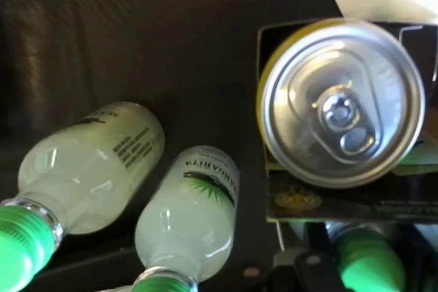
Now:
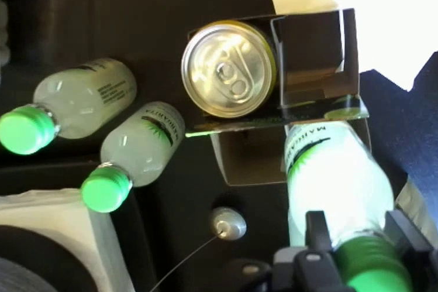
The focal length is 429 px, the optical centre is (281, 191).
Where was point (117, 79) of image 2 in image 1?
[137, 127]
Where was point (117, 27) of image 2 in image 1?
[121, 57]
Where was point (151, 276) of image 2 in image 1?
out of view
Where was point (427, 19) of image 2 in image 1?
out of view
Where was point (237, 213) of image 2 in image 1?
hidden
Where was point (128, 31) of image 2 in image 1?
[137, 59]
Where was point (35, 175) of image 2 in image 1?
[53, 283]
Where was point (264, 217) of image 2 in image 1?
hidden
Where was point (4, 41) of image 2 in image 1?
out of view
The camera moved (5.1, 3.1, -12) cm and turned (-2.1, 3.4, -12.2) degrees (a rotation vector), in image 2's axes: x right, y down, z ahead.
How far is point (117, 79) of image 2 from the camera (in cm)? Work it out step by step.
Same point in image 1: (137, 127)
Lens distortion: small
Without the rotation = (137, 127) rotated by (2.1, -3.4, 12.2) degrees = (126, 77)
Shift in x = 126 - 117 = 9 px, too small to triangulate
Depth ~ 35.3 cm
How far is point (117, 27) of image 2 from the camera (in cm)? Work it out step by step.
Same point in image 1: (121, 57)
Lens distortion: small
Without the rotation = (121, 57) rotated by (2.1, -3.4, 12.2) degrees = (124, 2)
Shift in y = 2 - 27 = -25 px
Pixels from centre = 2 - 191 = -189 px
Depth = (focal length * move down - pixels from centre * move ahead) / shift = (429 * 3.1 - (-189) * (-12)) / (-25) = (1329.9 - 2268) / (-25) = -938.1 / (-25) = 37.5 cm
